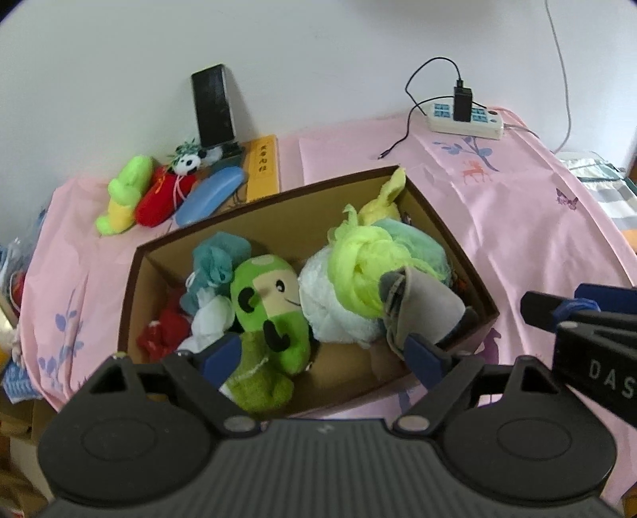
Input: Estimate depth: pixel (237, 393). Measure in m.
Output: 0.222
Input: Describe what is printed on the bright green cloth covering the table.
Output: The cloth is pink, not green; it has butterfly and plant designs
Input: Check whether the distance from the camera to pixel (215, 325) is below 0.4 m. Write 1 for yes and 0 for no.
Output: 1
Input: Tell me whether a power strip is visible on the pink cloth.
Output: Yes
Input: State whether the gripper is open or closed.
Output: Open
